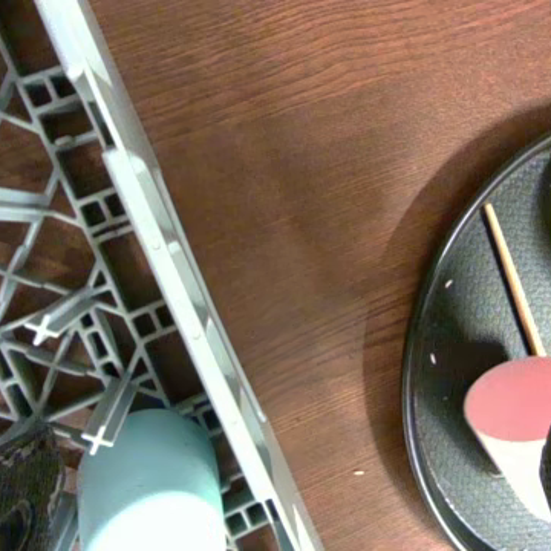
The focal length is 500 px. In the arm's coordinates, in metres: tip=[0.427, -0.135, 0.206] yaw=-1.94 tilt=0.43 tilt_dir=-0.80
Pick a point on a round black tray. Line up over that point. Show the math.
Round black tray: at (462, 334)
Spot straight below the gripper: (238, 307)
Offset right in the picture: about 0.152 m
Offset up in the picture: about -0.021 m
Picture right, in the arm's axes = (cos(yaw), sin(yaw)) = (cos(-1.94), sin(-1.94)) = (-0.361, -0.933)
Picture up, in the arm's axes = (-sin(yaw), cos(yaw)) = (0.933, -0.361)
Move = offset right * picture right + offset up * picture up = 0.152 * (-0.361, -0.933) + (-0.021) * (0.933, -0.361) = (-0.074, -0.134) m
Target = tip + move = (0.427, -0.135) + (-0.074, -0.134) = (0.353, -0.269) m
Length of the move = sqrt((-0.074)^2 + (-0.134)^2) = 0.153 m
Lined up to begin with (within 0.02 m)? 0.153 >= 0.02, so no
